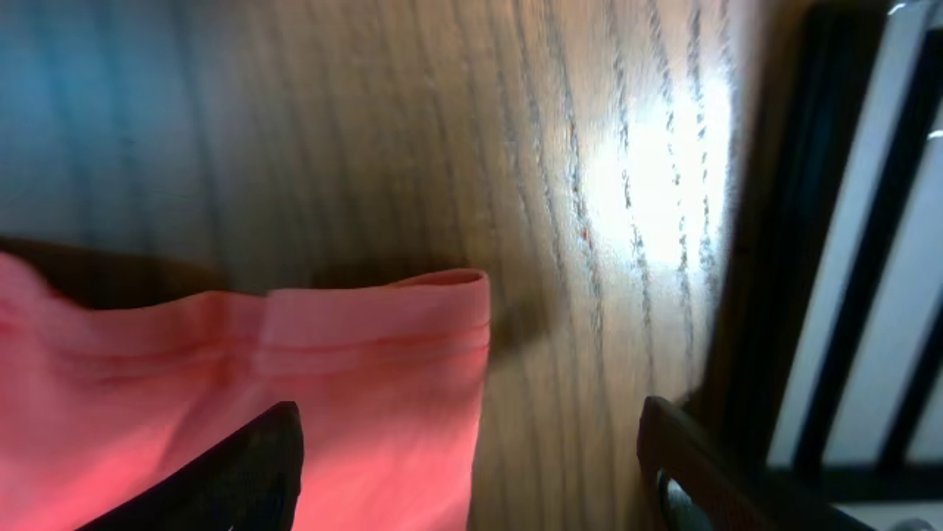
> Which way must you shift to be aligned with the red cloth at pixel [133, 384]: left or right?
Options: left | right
left
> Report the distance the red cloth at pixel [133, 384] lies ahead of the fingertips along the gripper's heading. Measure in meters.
0.023 m.
